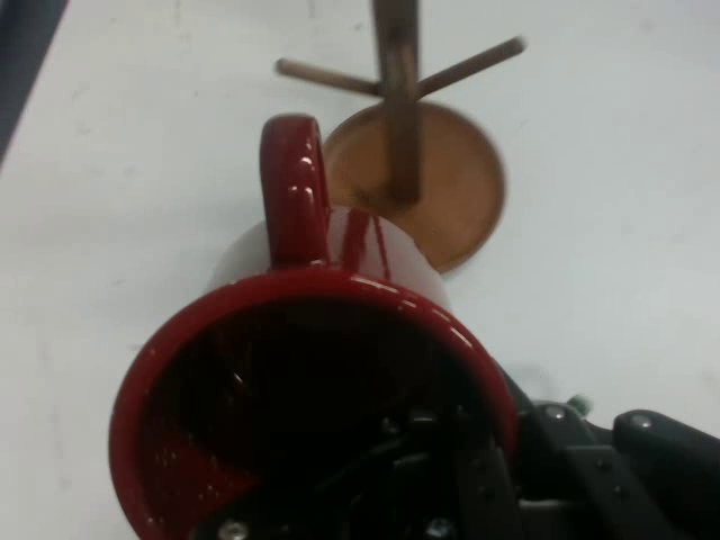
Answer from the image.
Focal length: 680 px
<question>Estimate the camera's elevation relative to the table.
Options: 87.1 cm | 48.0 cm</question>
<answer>48.0 cm</answer>
